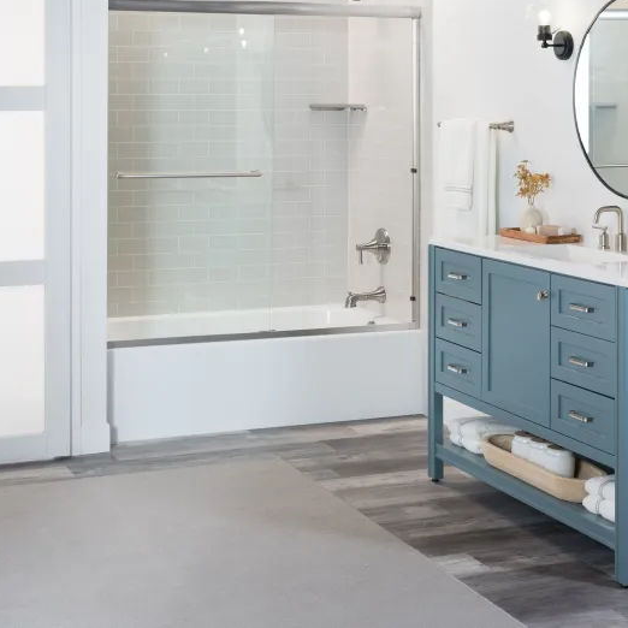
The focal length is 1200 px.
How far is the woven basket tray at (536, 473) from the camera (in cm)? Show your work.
Edge pixels: (484, 437), (601, 476)
Physical size ≈ 37.7 cm
Size in the image = √((601 − 484)² + (476 − 437)²) = 123 px
Depth = focal length × physical size ÷ size in the image = 1200 × 37.7 ÷ 123 = 367.8 cm
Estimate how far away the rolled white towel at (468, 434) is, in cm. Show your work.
Edge pixels: (448, 432), (495, 432)
Physical size ≈ 16.1 cm
Size in the image = 495 − 448 = 47 px
Depth = focal length × physical size ÷ size in the image = 1200 × 16.1 ÷ 47 = 411.1 cm
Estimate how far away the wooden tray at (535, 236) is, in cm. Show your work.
Edge pixels: (499, 233), (582, 240)
Physical size ≈ 28.7 cm
Size in the image = √((582 − 499)² + (240 − 233)²) = 83 px
Depth = focal length × physical size ÷ size in the image = 1200 × 28.7 ÷ 83 = 414.9 cm
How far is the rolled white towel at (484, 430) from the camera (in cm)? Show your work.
Edge pixels: (468, 451), (510, 425)
Physical size ≈ 16.8 cm
Size in the image = √((510 − 468)² + (451 − 425)²) = 49 px
Depth = focal length × physical size ÷ size in the image = 1200 × 16.8 ÷ 49 = 411.4 cm
